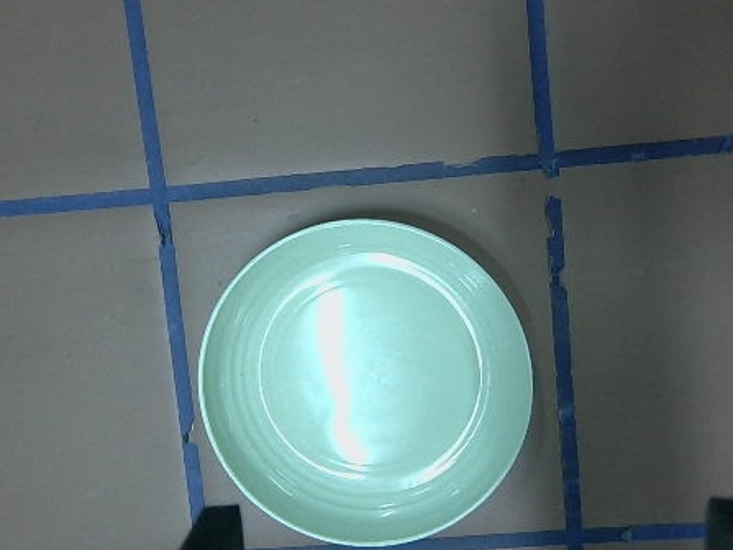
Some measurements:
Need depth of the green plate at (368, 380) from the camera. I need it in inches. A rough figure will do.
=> 19in
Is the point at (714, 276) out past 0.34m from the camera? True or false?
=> true
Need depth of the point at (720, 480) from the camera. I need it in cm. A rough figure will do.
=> 48cm
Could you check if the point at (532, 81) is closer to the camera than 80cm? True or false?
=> true
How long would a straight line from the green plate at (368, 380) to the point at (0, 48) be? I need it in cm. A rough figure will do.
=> 31cm
